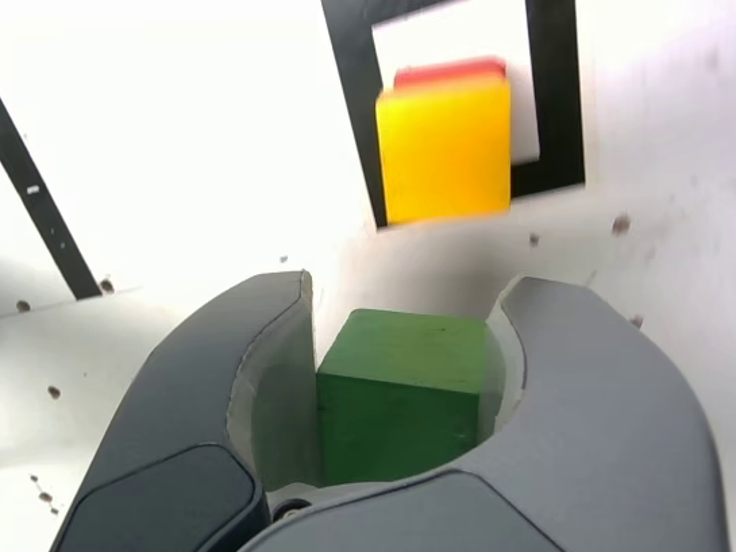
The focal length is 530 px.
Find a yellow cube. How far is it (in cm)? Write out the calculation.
Position in the image: (443, 131)
Edge pixels: (441, 84), (455, 217)
Size in pixels = √((455 - 441)² + (217 - 84)²) = 134 px
Real size ≈ 4.2 cm
Depth = focal length · real size / size in pixels = 530 · 4.2 / 134 = 16.6 cm
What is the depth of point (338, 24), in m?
0.225
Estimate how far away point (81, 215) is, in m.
0.293
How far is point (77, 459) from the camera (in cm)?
39.6
